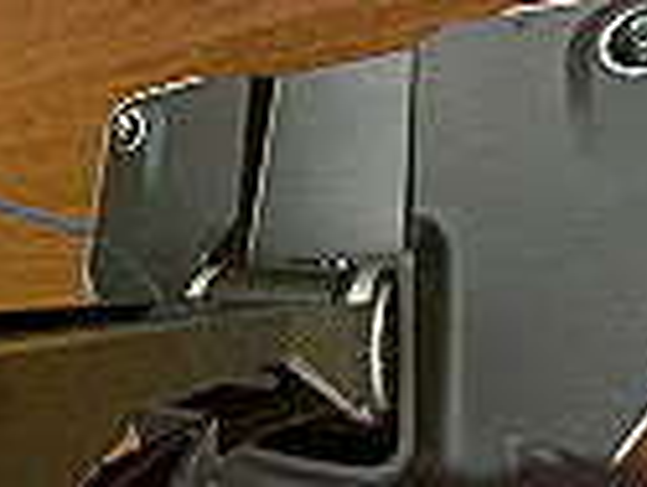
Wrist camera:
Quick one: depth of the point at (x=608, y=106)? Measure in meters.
About 0.394 m.
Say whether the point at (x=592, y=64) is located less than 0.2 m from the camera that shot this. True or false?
False.
